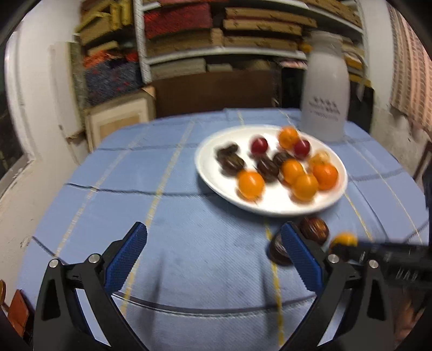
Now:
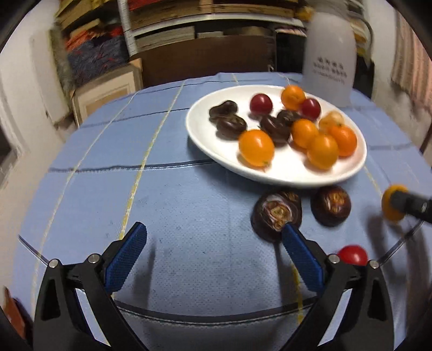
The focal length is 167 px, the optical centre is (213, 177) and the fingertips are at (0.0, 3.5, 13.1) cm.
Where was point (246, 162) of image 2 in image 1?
[242, 195]
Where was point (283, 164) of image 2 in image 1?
[271, 198]
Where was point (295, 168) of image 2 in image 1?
[282, 200]
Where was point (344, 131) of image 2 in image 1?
[326, 169]
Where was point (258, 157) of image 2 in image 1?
[252, 193]
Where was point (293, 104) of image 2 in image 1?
[288, 144]
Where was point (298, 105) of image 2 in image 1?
[292, 146]
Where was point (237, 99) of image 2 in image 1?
[239, 139]
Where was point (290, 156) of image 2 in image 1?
[279, 191]
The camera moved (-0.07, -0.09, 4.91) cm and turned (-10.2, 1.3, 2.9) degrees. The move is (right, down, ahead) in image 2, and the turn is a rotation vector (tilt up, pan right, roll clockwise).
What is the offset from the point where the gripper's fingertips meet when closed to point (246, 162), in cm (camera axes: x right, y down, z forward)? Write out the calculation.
Match in image 1: (242, 195)
Lens distortion: small
Corrected for the turn = (242, 195) rotated by (10.2, -1.3, -2.9) degrees = (238, 164)
Disparity in x = 238 - 246 = -8 px, too small to triangulate
Depth ≈ 17.5 cm
Right of the camera = (x - centre x) × depth / focal length = (246 - 213) × 17.5 / 167 = 3.5 cm
Down from the camera = (y - centre y) × depth / focal length = (162 - 177) × 17.5 / 167 = -1.6 cm
Offset = (right, down, depth) - fingertips = (3.5, -1.6, 17.5) - (0.0, 3.5, 13.1) = (3.5, -5.1, 4.4) cm
Would closing now pinch that exact spot? no
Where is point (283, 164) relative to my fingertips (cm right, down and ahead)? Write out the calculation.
Match in image 1: (271, 198)
Lens distortion: too large to triangulate
Depth ≈ 17.3 cm
Right of the camera ≈ 7.7 cm
Down from the camera ≈ -1.5 cm
Offset = (right, down, depth) - fingertips = (7.7, -1.5, 17.3) - (0.0, 3.5, 13.1) = (7.7, -5.0, 4.2) cm
Would closing now pinch that exact spot? no
